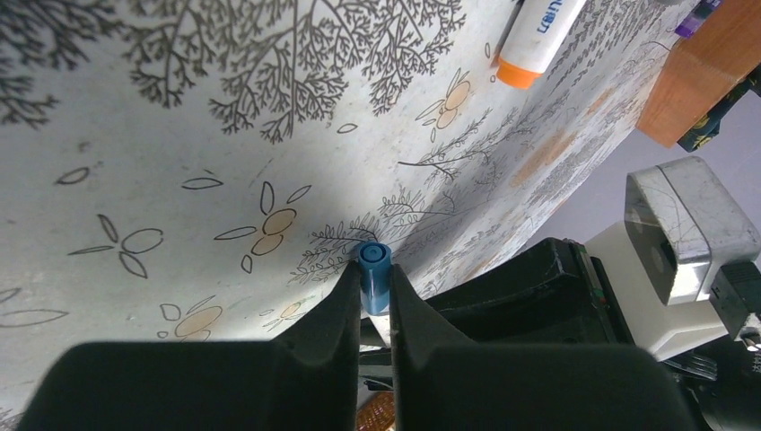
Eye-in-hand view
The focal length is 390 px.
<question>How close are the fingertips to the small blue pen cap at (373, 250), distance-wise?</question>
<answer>1.1 cm</answer>
